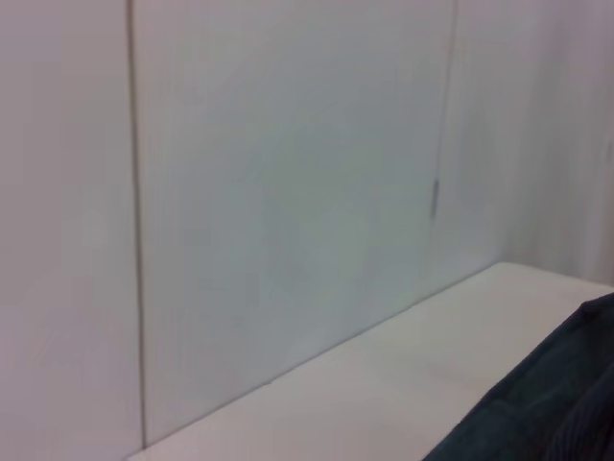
Q: How far from the camera would you say pixel [207, 363] is? Measure in cm.
A: 42.6
Q: Is pixel [202, 376] or is pixel [108, 214] the farther one from the camera?
A: pixel [202, 376]
Q: What's the straight distance from pixel [282, 64] over to pixel [29, 297]? Measure in cm.
A: 22.3
Q: What distance is there between pixel [319, 72] and pixel [202, 376]? Measure in cm.
A: 24.2
Q: Tell which is farther away: pixel [319, 72] or pixel [48, 57].
A: pixel [319, 72]
Q: Which is further into the scene, pixel [29, 297] or pixel [282, 64]?
A: pixel [282, 64]
Q: Quick check: how far is pixel [108, 214] from pixel [48, 57]? Measure in cm.
A: 8.8
